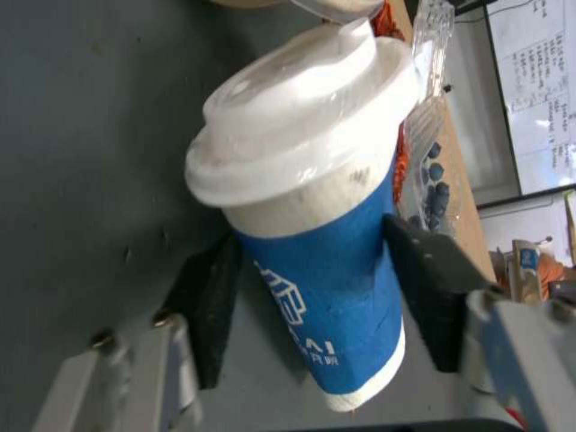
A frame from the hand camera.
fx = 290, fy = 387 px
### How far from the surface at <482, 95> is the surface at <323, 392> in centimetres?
Approximately 291.8 cm

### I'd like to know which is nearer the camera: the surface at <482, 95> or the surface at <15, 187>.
The surface at <15, 187>

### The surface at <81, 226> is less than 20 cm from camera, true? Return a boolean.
True

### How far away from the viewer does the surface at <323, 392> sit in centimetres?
Approximately 15.8 cm

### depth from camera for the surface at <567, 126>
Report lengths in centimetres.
Approximately 211.5 cm

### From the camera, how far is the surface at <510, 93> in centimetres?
Approximately 212.4 cm

